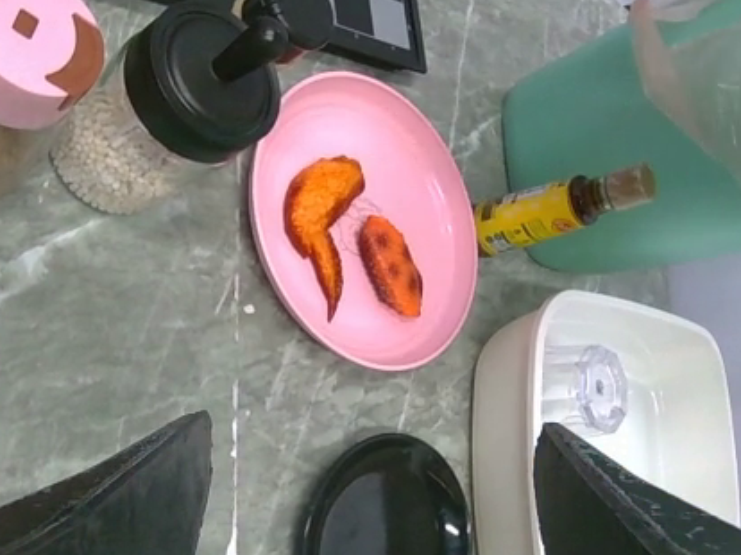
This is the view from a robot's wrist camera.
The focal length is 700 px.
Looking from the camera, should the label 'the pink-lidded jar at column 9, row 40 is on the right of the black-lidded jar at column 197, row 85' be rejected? yes
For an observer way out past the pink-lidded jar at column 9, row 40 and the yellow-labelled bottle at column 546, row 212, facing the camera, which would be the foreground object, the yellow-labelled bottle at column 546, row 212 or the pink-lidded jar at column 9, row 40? the yellow-labelled bottle
